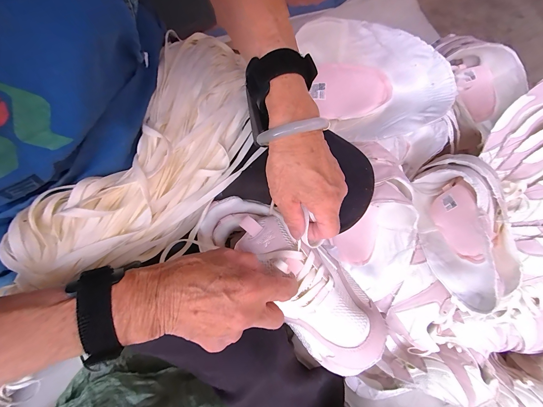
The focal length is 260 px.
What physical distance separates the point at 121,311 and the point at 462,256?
48.2cm

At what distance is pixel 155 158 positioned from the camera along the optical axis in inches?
10.42

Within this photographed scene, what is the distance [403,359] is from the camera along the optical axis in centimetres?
52.9

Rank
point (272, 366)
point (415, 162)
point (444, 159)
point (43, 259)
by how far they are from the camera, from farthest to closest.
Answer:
1. point (415, 162)
2. point (444, 159)
3. point (272, 366)
4. point (43, 259)

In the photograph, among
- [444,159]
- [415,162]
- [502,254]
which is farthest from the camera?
[415,162]

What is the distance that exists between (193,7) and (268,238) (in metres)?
0.766

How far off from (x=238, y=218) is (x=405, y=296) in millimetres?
340

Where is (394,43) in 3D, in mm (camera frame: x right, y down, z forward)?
(166, -215, 346)

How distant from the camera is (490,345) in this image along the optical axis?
0.515m

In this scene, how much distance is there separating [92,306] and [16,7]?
0.635 feet

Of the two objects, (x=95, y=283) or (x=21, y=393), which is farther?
(x=21, y=393)

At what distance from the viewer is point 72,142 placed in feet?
0.698

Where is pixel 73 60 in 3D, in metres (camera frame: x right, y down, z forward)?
(-0.143, -0.103, 0.185)

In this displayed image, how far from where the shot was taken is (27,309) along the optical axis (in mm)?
169

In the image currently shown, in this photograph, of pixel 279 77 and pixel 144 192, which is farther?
pixel 144 192

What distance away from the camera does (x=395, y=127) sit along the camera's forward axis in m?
0.332

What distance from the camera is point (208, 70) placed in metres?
0.309

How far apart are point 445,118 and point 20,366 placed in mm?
638

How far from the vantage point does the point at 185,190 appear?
28.2cm

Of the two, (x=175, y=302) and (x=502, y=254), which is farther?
(x=502, y=254)

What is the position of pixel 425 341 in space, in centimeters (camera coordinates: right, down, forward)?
(26.7, 23.9, 44.4)

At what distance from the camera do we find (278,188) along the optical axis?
0.763 ft

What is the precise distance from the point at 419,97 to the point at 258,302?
13.49 inches
